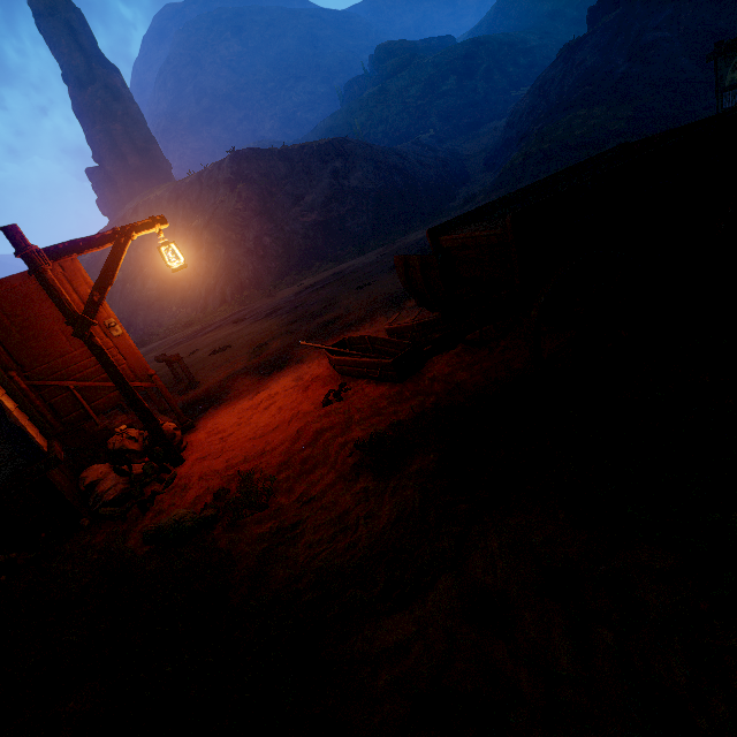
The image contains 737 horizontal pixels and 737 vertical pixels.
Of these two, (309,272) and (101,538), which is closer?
(101,538)

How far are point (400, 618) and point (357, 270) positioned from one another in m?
17.5

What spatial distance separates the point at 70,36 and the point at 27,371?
7073 centimetres

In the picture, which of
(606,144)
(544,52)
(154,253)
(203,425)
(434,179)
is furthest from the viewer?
(544,52)

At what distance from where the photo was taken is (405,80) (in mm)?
57156

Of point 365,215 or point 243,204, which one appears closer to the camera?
point 365,215

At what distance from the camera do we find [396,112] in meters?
56.8

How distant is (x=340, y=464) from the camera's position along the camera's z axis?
3.61 metres

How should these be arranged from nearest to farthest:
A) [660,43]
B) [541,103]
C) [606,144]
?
[606,144] → [660,43] → [541,103]

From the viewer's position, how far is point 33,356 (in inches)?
204

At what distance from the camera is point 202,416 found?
684 centimetres

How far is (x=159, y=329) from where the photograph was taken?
3297cm

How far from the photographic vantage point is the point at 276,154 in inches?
1410

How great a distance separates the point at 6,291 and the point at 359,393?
16.3ft

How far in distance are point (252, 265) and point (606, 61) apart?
92.2 feet

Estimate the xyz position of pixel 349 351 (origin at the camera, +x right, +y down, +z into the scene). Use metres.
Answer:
(-0.26, -0.23, 5.11)

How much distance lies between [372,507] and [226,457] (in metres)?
2.66

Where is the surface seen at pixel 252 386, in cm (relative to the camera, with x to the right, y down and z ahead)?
(-228, 35, 725)

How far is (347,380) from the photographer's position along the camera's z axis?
561 centimetres

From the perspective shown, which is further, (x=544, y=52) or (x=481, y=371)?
(x=544, y=52)

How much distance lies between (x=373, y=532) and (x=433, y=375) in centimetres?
232

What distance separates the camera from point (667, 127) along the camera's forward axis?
18.9m

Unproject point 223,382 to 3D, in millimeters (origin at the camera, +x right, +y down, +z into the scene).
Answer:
(-3312, 330, 8445)
